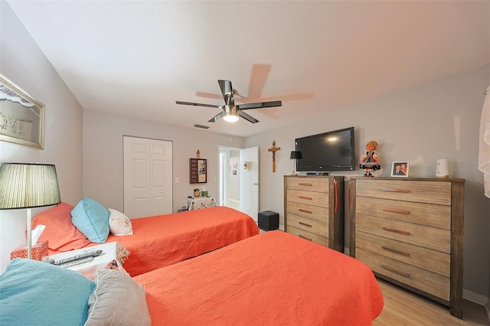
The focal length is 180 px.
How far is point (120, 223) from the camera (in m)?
2.066
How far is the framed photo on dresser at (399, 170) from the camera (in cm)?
227.0
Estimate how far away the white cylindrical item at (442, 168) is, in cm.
193.7
